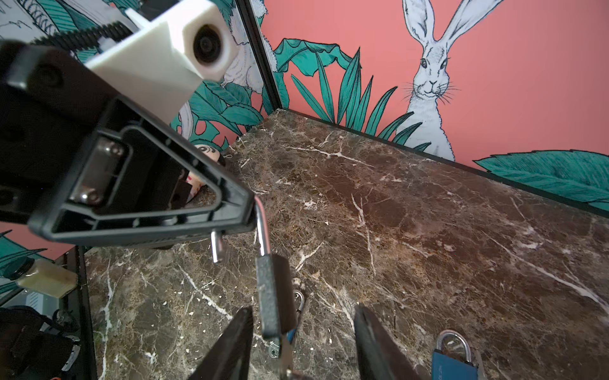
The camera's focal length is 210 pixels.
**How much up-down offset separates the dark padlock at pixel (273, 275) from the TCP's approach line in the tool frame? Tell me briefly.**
That's 2.6 cm up, gripper frame.

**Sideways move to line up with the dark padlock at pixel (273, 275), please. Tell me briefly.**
Approximately 1.0 cm to the left.

